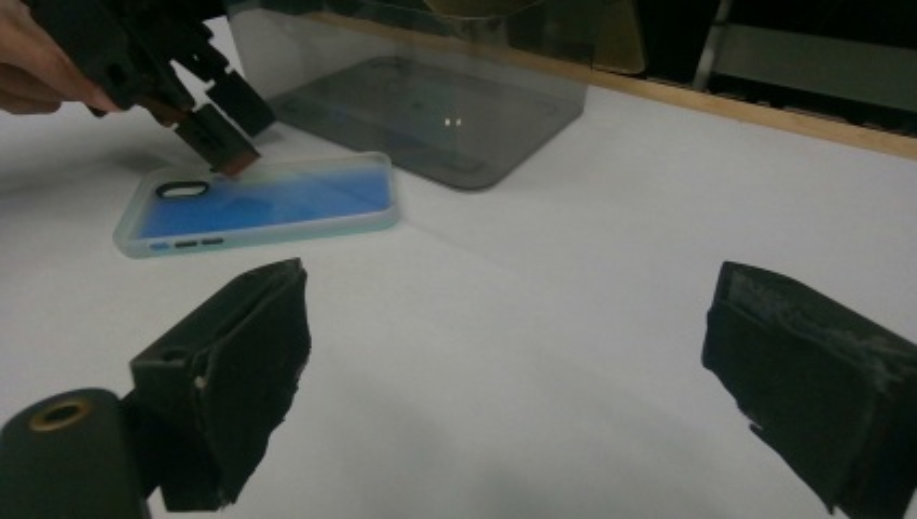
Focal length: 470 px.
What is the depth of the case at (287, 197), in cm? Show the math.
Actual span ≈ 15.3 cm
Edge pixels: (123, 215), (392, 187)
Span in pixels = √((392 - 123)² + (215 - 187)²) = 270 px
Depth = focal length × actual span / span in pixels = 470 × 15.3 / 270 = 26.6 cm
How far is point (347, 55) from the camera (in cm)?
27.7
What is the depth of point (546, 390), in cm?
18.2
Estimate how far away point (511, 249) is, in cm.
24.6
